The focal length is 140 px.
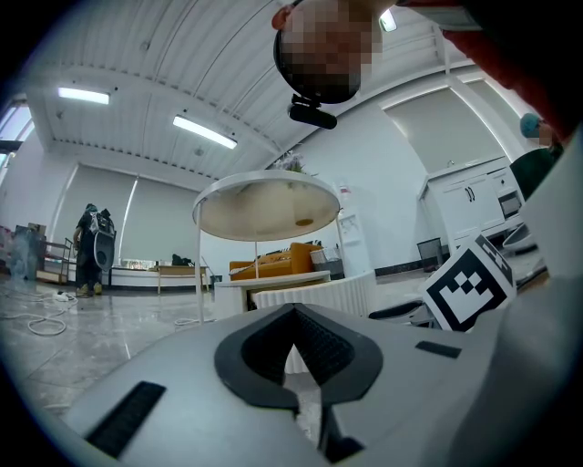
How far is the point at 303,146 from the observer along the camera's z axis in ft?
8.117

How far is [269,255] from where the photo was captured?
7.836ft

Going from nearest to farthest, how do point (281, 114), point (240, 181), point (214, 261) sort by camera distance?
point (240, 181) → point (281, 114) → point (214, 261)

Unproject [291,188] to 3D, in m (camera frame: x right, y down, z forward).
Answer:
(0.001, -0.121, 0.369)

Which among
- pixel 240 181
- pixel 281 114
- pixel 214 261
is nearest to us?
pixel 240 181

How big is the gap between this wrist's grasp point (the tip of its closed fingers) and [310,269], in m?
1.506

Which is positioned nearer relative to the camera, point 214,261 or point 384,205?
point 384,205

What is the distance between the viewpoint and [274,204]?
1.497 feet

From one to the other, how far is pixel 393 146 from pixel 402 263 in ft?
5.019

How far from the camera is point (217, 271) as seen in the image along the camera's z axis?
2.943 m

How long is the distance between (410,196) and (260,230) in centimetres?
172.8

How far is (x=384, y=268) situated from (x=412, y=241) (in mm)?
441

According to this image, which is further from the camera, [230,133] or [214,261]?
[214,261]

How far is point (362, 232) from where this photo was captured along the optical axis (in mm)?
1382

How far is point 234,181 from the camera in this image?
0.297 metres

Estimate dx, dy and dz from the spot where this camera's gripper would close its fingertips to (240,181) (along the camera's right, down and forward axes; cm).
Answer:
(-12.5, -16.9, 18.7)

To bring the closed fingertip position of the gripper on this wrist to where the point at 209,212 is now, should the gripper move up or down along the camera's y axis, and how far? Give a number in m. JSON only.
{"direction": "up", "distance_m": 0.114}

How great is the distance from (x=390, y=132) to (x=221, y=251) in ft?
13.141

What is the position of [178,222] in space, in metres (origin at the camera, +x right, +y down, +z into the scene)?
(-2.567, -0.233, 2.636)

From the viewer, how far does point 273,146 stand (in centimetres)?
253.3

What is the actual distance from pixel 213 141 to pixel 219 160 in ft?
1.704

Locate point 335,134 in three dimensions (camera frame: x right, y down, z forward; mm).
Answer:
(762, -1694, 2040)

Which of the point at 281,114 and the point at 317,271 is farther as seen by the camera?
the point at 281,114

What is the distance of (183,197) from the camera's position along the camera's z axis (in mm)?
2794

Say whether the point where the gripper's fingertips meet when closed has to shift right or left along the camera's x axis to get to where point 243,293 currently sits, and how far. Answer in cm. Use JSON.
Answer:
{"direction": "left", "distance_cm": 12.8}

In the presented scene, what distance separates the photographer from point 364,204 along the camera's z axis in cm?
165.8

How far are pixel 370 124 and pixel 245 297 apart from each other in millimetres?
2641
